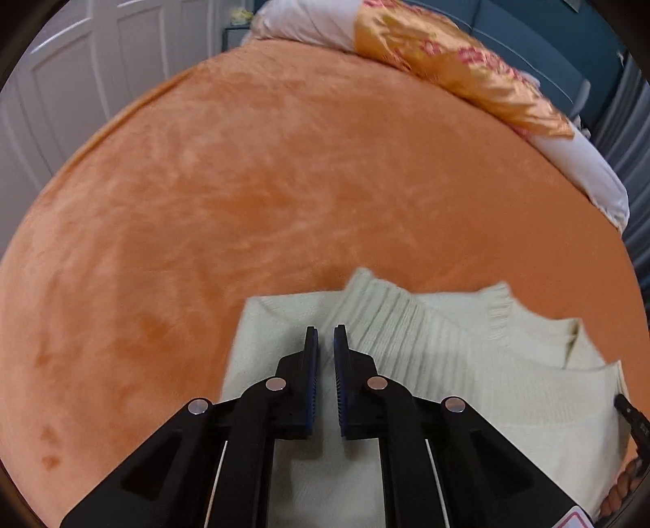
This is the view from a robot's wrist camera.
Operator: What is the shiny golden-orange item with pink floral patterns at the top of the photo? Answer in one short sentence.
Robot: It is a piece of shiny patterned fabric, lying along the end of the bed.
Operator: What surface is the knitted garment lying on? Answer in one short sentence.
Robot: It is lying on a bed with an orange cover.
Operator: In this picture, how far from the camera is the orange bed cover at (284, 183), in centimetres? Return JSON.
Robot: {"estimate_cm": 20}
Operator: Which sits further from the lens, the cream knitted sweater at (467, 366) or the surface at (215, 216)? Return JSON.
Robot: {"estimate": "surface at (215, 216)"}
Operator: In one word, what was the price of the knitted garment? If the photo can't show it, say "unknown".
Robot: Unknown
